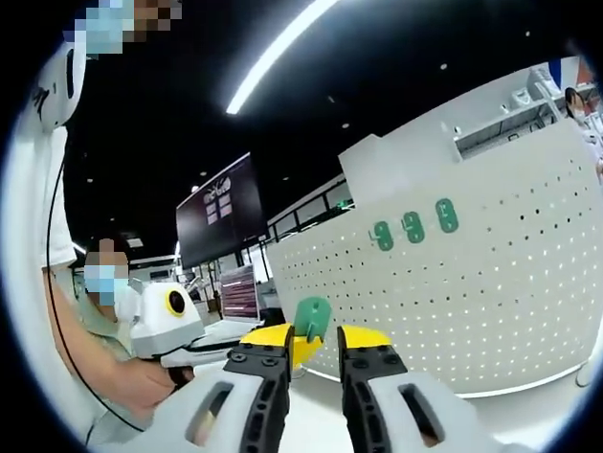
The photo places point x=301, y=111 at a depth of 2.2 m.
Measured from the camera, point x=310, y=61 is 1.5 m away.
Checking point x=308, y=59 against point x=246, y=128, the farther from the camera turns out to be point x=246, y=128.
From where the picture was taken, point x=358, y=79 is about 1.8 m away.
